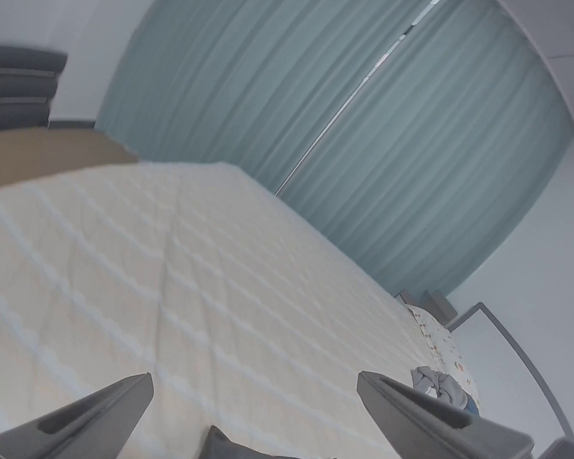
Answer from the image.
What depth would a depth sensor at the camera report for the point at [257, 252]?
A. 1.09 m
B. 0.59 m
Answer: B.
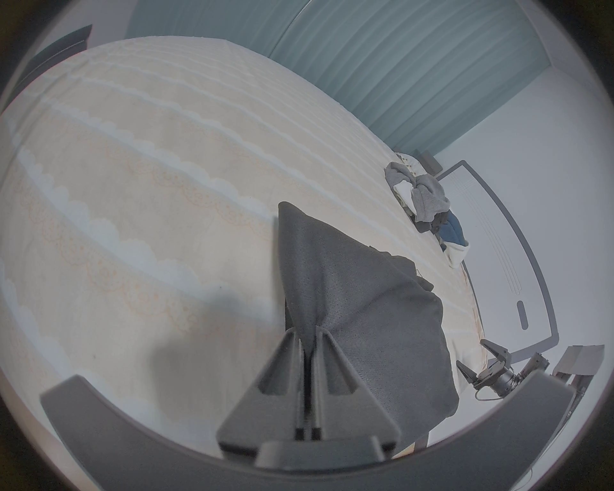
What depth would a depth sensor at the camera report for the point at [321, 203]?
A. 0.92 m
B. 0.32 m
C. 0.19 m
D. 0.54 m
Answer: C.
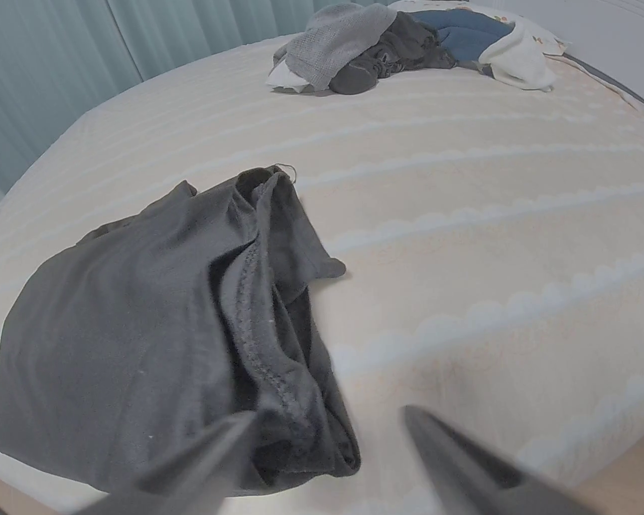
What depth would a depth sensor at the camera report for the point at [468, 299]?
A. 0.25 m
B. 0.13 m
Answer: B.
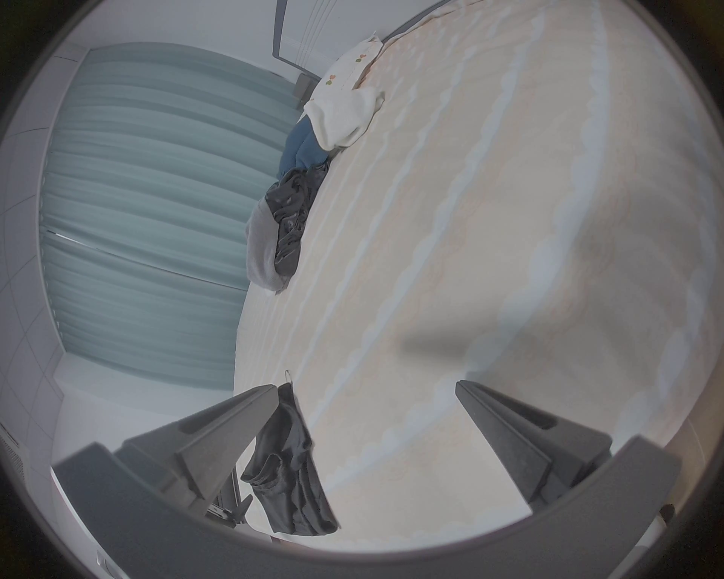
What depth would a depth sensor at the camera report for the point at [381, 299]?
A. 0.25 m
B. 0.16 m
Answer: B.
